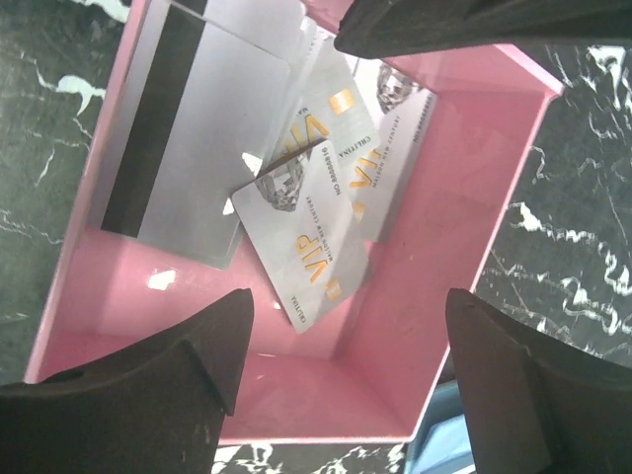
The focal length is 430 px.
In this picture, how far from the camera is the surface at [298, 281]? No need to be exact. Approximately 213 millimeters
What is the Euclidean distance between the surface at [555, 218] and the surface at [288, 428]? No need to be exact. Approximately 244 millimeters
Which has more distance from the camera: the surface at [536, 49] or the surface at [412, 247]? The surface at [536, 49]
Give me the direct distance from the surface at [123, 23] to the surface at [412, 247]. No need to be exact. Approximately 155 millimeters
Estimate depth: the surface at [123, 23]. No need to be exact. Approximately 167 millimeters
